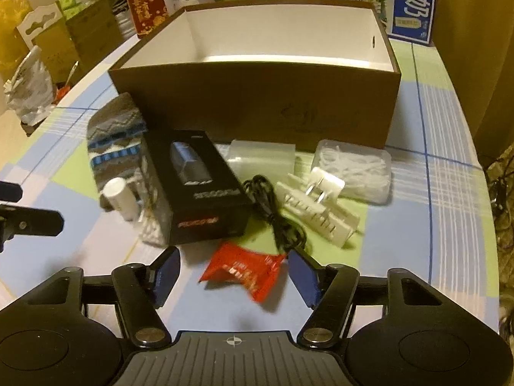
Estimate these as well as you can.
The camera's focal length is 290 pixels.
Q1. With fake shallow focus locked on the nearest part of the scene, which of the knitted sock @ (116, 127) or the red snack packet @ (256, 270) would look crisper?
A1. the red snack packet

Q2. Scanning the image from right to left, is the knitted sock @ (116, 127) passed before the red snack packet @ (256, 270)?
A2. no

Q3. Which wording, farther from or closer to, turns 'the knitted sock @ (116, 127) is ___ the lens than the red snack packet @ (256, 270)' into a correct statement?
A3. farther from

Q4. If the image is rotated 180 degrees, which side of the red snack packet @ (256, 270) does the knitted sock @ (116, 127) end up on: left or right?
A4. right

